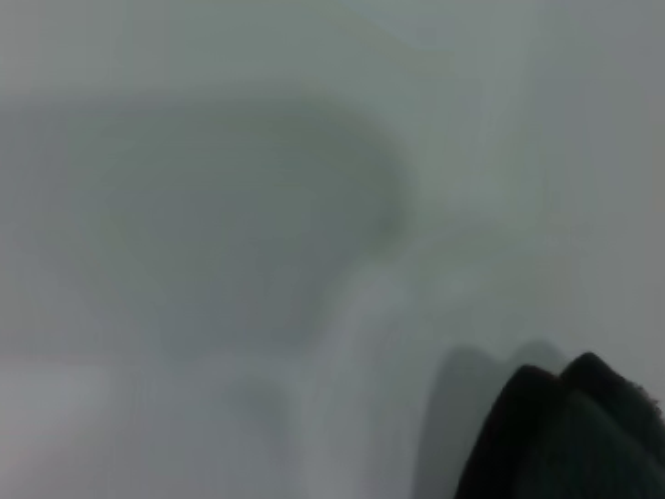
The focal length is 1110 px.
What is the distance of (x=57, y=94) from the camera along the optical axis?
0.716 ft

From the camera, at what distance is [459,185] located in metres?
0.22

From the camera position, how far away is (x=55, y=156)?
21.7cm

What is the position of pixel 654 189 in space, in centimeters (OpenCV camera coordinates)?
(6.4, -1.2, 22.5)

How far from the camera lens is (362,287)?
8.58 inches

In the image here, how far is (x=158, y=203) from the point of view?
0.22m

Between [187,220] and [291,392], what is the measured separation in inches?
1.53

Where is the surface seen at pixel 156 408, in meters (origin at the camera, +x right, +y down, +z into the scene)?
(-0.033, 0.030, 0.212)

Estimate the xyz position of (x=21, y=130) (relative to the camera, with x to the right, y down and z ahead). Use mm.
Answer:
(-61, -23, 217)

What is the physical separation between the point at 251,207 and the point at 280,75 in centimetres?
2.8

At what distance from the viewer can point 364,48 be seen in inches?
8.82

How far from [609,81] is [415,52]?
4.0 centimetres

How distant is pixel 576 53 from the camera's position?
0.23 m

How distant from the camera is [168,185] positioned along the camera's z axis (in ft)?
0.71

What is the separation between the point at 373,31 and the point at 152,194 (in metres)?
0.06

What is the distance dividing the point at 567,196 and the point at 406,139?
0.111 feet

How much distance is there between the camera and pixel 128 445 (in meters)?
0.21

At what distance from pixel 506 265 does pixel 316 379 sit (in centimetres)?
4.3
